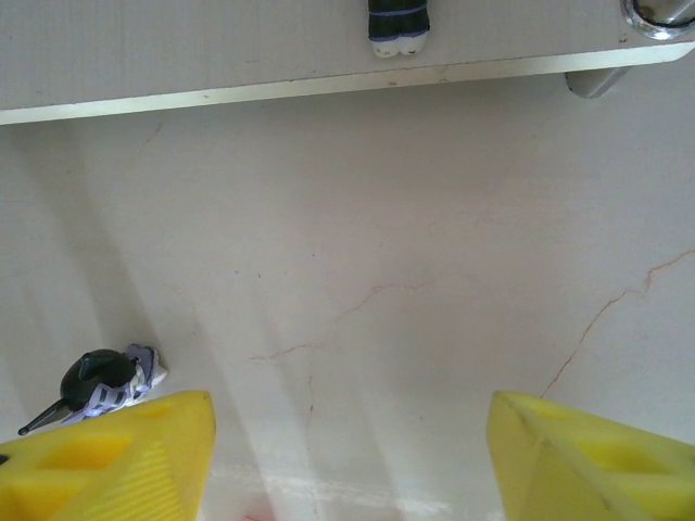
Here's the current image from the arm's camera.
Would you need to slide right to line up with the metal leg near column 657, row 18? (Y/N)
Y

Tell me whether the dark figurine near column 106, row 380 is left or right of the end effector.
left

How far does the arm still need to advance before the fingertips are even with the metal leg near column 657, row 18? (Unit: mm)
111 millimetres

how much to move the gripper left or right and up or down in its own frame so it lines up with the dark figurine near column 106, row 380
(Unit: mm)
left 121 millimetres / down 76 millimetres

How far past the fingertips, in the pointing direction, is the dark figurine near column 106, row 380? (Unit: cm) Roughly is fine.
9 centimetres

